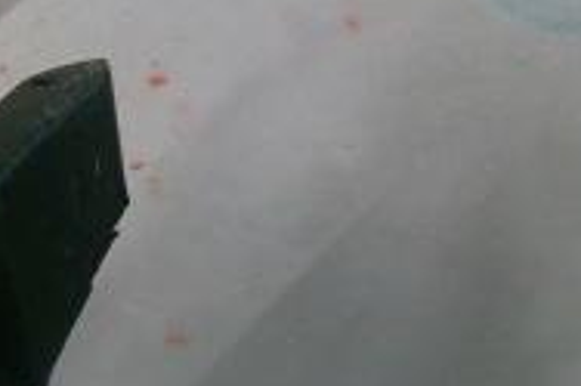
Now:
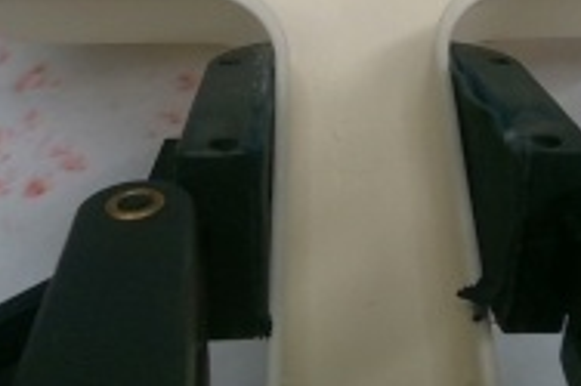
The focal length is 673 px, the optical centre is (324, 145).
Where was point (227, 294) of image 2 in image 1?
on the gripper
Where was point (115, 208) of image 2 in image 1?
on the gripper
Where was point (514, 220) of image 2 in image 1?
on the gripper
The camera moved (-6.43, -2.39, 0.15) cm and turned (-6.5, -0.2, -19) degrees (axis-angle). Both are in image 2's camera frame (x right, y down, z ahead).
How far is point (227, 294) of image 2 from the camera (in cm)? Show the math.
Same point in image 1: it moves with the camera, so can't triangulate
Estimated depth ≈ 7.3 cm
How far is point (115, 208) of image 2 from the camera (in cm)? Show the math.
Same point in image 1: it moves with the camera, so can't triangulate
Estimated depth ≈ 6.8 cm
